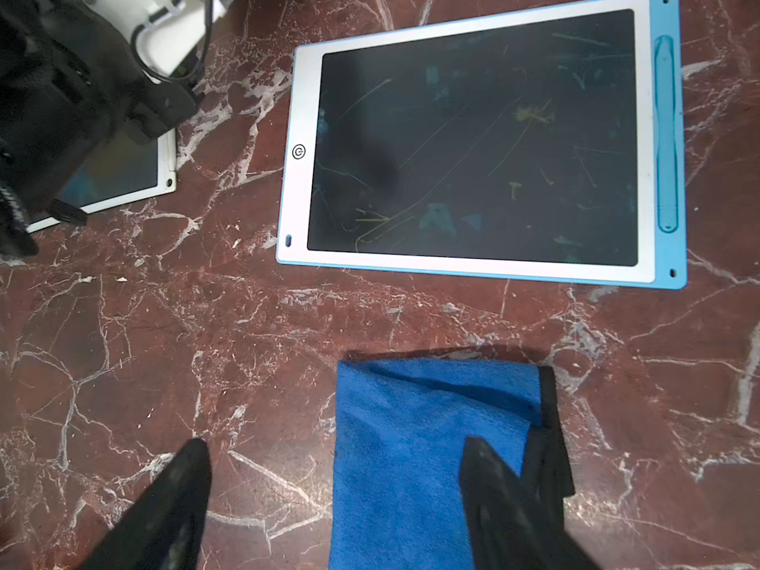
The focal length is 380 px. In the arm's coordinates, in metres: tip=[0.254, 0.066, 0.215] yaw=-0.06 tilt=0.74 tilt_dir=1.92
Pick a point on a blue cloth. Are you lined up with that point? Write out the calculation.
Blue cloth: pixel (412, 408)
Going straight down, the gripper lands at: (428, 371)
Offset right in the image ≈ -0.011 m
Offset up in the image ≈ -0.023 m
Image right, in the arm's axes = (cos(yaw), sin(yaw)) = (cos(-0.06), sin(-0.06)) = (0.998, -0.060)
Image up, in the arm's axes = (-sin(yaw), cos(yaw)) = (0.060, 0.998)
Move = offset right · image right + offset up · image up = -0.011 · (0.998, -0.060) + (-0.023) · (0.060, 0.998) = (-0.012, -0.022) m
Goal = tip + move = (0.254, 0.066) + (-0.012, -0.022) = (0.242, 0.044) m
Length of the move = √((-0.012)² + (-0.022)²) = 0.025 m
Lined up (within 0.02 m)? 0.025 ≥ 0.02, so no
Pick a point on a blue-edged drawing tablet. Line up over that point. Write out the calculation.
Blue-edged drawing tablet: pixel (484, 148)
Going straight down, the gripper lands at: (428, 371)
Offset right in the image ≈ 0.048 m
Offset up in the image ≈ 0.151 m
Image right, in the arm's axes = (cos(yaw), sin(yaw)) = (cos(-0.06), sin(-0.06)) = (0.998, -0.060)
Image up, in the arm's axes = (-sin(yaw), cos(yaw)) = (0.060, 0.998)
Move = offset right · image right + offset up · image up = 0.048 · (0.998, -0.060) + 0.151 · (0.060, 0.998) = (0.057, 0.148) m
Goal = tip + move = (0.254, 0.066) + (0.057, 0.148) = (0.311, 0.214) m
Length of the move = √(0.057² + 0.148²) = 0.159 m
Lined up already (within 0.02 m)? 0.159 ≥ 0.02, so no
